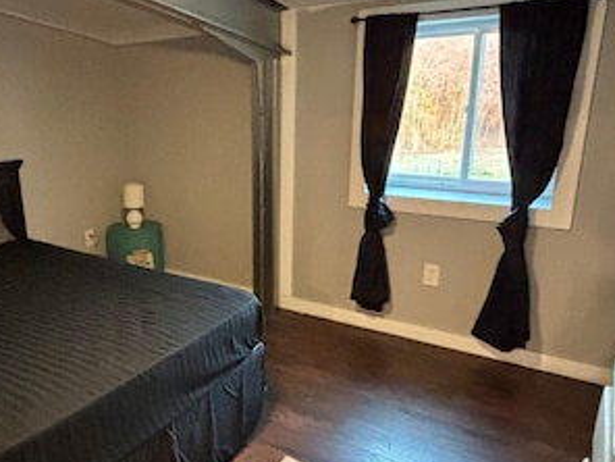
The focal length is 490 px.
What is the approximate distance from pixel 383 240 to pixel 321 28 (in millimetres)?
1371

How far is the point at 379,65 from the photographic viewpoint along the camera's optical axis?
307cm

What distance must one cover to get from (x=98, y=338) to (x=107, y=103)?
8.36 ft

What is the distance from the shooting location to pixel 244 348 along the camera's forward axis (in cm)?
209

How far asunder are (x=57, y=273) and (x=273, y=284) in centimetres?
161

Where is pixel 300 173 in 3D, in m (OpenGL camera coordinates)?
(-0.10, 0.38, -3.44)

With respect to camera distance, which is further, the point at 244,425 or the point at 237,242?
the point at 237,242

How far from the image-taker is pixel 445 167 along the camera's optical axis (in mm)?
3243

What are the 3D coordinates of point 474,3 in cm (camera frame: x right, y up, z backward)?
(79, 117, -287)

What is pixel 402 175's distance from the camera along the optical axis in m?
3.33

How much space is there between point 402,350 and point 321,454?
1155 millimetres

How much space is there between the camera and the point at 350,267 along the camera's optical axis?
3.43 metres

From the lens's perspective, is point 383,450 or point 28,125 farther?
point 28,125

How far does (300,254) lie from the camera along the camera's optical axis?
11.7 ft

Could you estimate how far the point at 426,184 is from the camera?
3.30 m

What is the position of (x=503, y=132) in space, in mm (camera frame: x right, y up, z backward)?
(985, 526, -3028)

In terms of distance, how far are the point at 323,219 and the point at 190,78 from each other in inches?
55.8

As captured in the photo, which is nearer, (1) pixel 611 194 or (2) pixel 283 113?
(1) pixel 611 194

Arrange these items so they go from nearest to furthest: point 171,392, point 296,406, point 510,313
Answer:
1. point 171,392
2. point 296,406
3. point 510,313

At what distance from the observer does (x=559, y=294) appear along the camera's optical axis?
300 cm

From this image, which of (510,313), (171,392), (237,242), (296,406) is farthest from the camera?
(237,242)

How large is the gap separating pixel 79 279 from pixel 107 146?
1784 mm

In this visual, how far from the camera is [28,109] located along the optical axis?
2981mm
